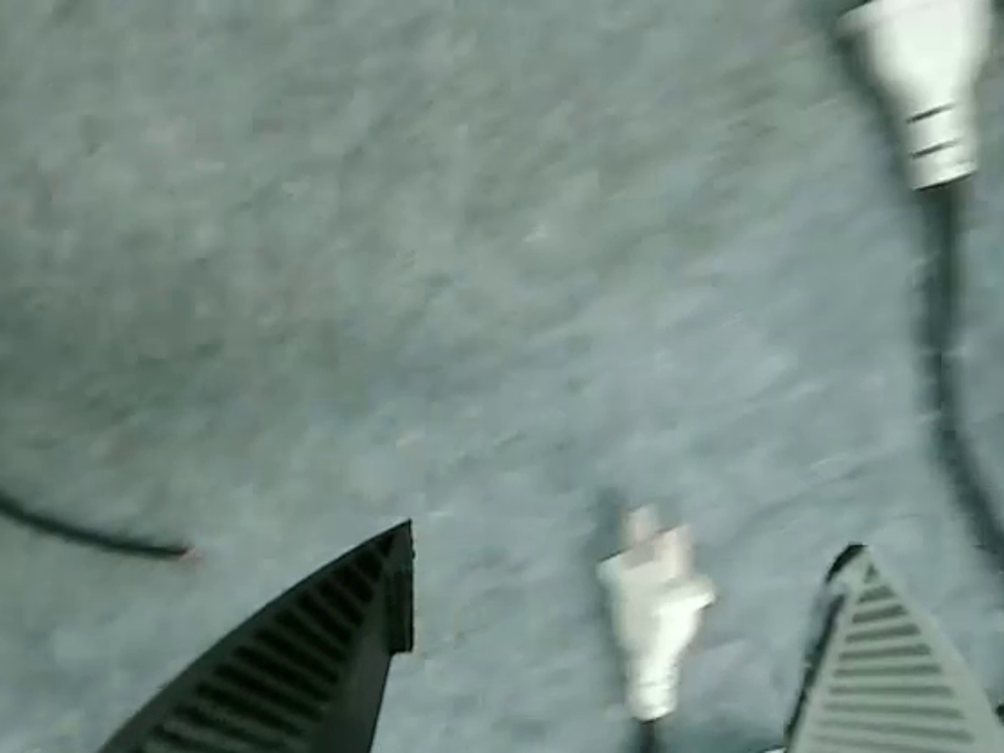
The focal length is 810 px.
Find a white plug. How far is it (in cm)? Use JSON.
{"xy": [658, 599], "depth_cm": 18.4}
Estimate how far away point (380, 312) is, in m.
0.19
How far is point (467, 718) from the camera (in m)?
0.22
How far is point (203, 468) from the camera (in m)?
0.21
